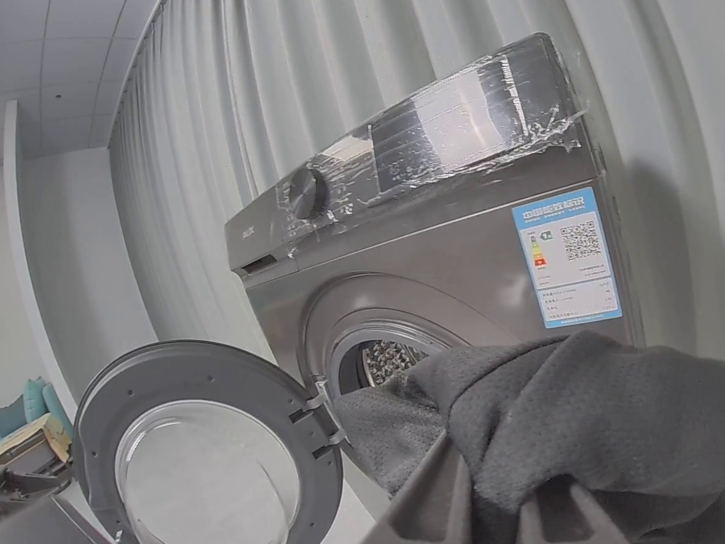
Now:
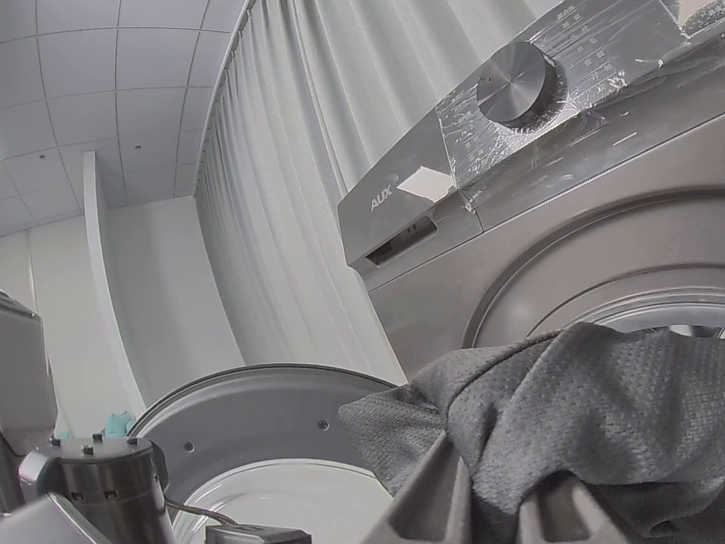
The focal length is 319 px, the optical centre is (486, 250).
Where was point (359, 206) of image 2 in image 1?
[237, 232]
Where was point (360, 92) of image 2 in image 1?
[271, 84]
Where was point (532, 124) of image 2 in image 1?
[314, 219]
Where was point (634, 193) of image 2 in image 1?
[362, 269]
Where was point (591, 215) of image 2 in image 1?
[345, 274]
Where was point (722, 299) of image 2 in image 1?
[409, 332]
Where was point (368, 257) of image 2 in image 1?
[242, 268]
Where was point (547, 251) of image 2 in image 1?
[330, 288]
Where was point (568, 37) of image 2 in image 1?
[333, 171]
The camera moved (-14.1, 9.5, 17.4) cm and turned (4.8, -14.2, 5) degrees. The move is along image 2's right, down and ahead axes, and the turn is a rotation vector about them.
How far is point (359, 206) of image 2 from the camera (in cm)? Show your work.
Match in image 1: (237, 232)
Lens distortion: too large to triangulate
Depth ≈ 35.3 cm
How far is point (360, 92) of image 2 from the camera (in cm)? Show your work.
Match in image 1: (271, 84)
Lens distortion: too large to triangulate
Depth ≈ 103.7 cm
